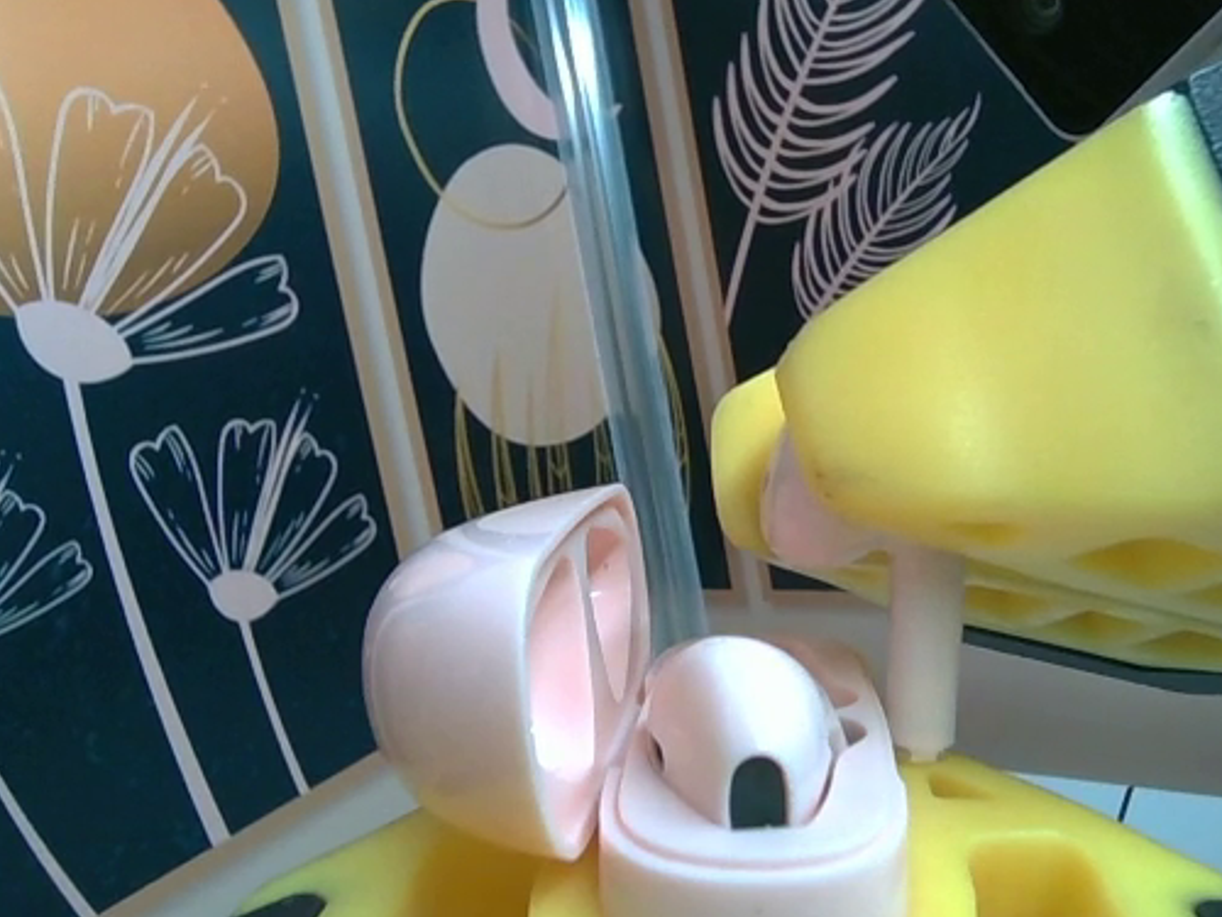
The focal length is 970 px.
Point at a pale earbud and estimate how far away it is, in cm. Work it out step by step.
Location: (741, 727)
Opposite edges: (648, 732), (841, 732)
Apparent size = 841 − 648 = 193 px
Physical size ≈ 1.3 cm
Depth = focal length × physical size ÷ apparent size = 970 × 1.3 ÷ 193 = 6.5 cm
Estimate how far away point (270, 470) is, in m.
0.60
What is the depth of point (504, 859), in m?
0.07
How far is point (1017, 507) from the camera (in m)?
0.07
